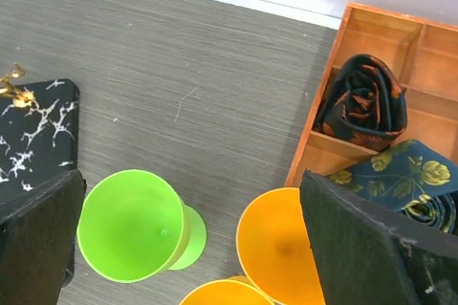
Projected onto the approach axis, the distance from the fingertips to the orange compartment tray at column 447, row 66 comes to 26.9cm.
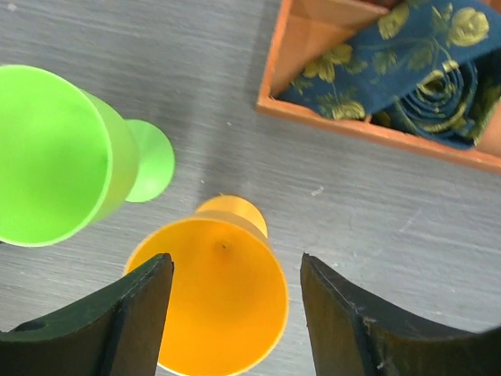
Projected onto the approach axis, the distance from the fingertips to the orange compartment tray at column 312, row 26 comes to 23.9cm.
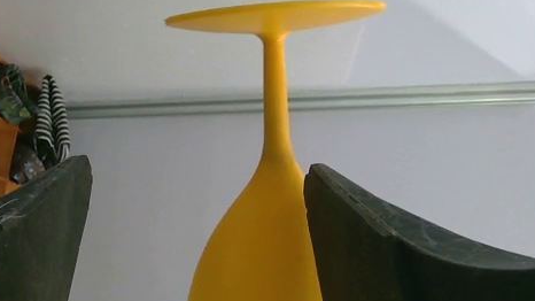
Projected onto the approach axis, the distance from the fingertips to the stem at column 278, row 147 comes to 1.1cm.
